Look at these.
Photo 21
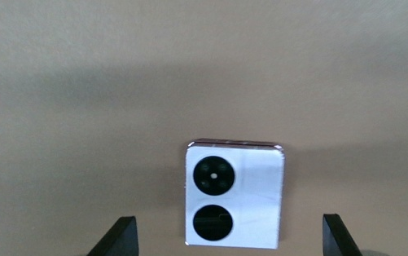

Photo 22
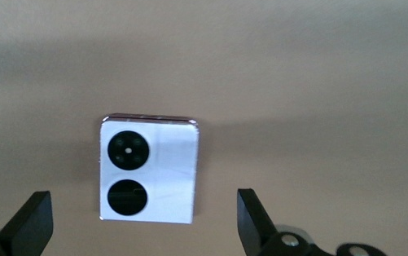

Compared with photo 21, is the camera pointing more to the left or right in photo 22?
right
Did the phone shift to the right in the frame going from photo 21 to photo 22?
no
